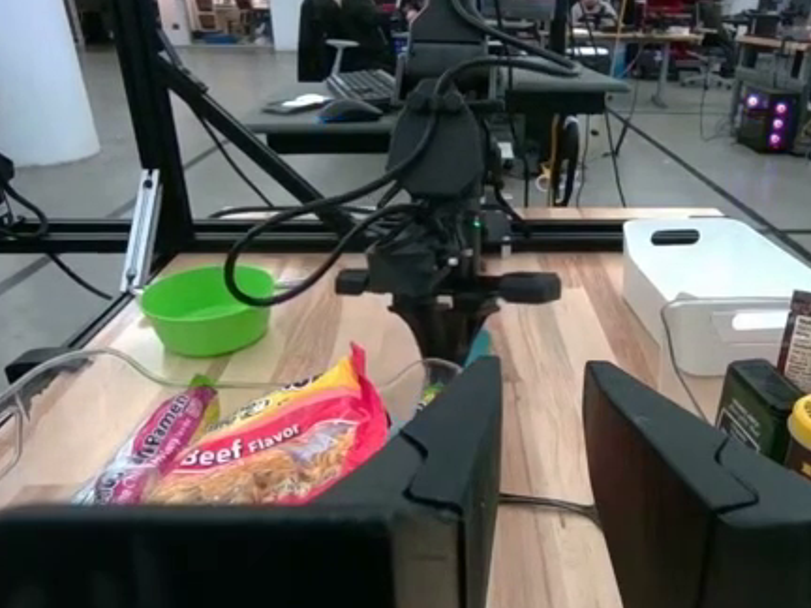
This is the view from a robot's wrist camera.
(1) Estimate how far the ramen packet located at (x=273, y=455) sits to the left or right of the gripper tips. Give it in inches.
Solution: Looks like 4.2 in to the left.
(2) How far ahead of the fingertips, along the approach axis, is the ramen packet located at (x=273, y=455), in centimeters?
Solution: Looks like 12.8 cm.
